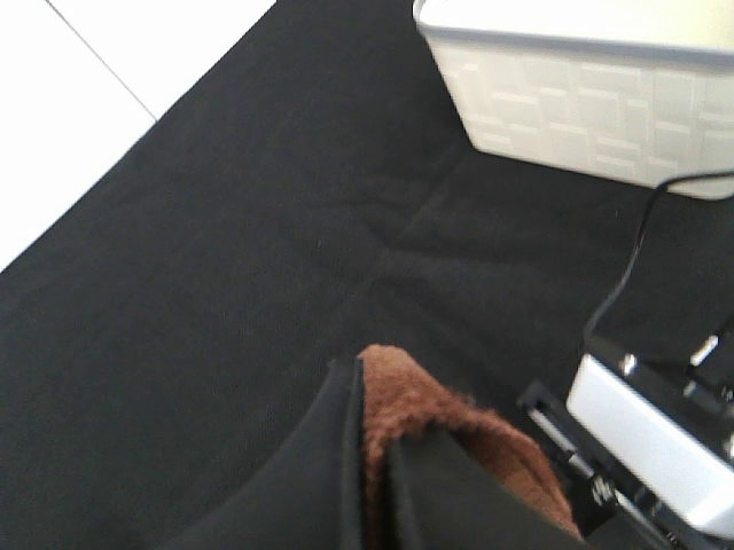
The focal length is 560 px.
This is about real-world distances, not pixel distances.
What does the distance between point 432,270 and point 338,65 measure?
445 mm

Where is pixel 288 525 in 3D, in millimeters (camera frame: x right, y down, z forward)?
(-8, 30, 62)

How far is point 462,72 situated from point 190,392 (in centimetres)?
50.0

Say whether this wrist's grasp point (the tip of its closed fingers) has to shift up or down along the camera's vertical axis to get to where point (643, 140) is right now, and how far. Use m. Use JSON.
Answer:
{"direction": "up", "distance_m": 0.141}

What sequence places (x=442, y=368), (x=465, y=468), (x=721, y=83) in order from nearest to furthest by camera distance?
(x=465, y=468)
(x=721, y=83)
(x=442, y=368)

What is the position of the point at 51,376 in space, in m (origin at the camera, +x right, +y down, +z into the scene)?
(-0.443, 0.178, 0.806)

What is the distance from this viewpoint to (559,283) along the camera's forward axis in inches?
23.48

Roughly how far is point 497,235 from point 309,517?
0.614 m

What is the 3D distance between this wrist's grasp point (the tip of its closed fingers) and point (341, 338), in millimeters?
544

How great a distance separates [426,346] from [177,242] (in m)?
0.440

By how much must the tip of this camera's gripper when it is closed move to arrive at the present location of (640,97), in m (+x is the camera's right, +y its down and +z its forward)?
(0.255, -0.173, 0.408)

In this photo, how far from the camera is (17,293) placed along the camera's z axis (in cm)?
93.5

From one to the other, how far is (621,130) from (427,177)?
0.798 feet

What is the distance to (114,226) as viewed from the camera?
93.7cm

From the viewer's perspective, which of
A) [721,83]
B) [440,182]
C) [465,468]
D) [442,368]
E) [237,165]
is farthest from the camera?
[237,165]

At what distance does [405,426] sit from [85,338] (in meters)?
0.845

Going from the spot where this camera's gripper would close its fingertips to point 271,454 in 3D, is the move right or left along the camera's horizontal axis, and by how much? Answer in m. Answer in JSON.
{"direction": "left", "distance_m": 0.101}

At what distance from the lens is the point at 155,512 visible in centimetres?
63.3

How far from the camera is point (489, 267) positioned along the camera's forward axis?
0.637 meters

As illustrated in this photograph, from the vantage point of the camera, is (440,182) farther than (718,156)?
Yes

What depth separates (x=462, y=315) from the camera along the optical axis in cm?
61.7

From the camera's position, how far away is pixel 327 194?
0.791 meters

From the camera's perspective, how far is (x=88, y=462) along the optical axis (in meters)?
0.703

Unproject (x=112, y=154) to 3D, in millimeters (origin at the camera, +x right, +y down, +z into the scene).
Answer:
(-462, -176, 1045)

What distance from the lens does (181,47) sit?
41.83 inches

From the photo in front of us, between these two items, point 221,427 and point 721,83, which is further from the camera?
point 221,427
